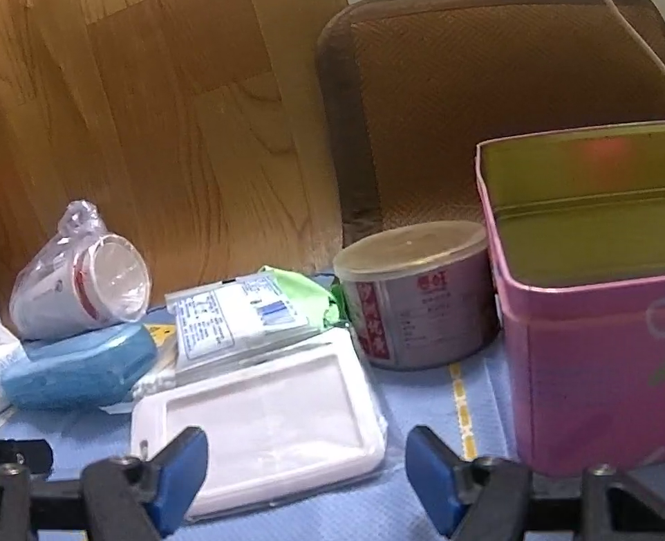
Let me know the depth of the point at x=456, y=370. Answer: 24.5 cm.
Estimate the distance between the camera and the point at x=269, y=497. Answer: Maybe 18.6 cm.
100 cm: is the point at x=59, y=256 farther than that from the camera? Answer yes or no. Answer: no
Is the point at x=10, y=259 nearer to the camera than the point at x=411, y=58, or the other way round? Answer: The point at x=411, y=58.
